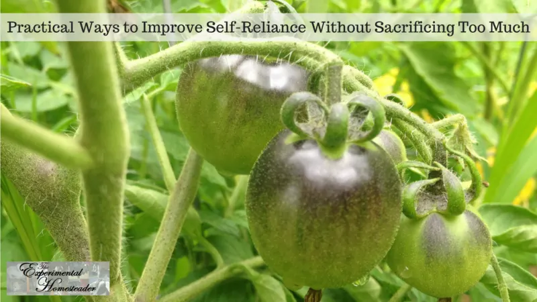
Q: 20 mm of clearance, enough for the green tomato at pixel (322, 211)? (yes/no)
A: No
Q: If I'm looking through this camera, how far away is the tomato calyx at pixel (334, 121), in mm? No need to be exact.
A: Approx. 206 mm
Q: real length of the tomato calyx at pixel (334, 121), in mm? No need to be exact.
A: Approx. 26 mm
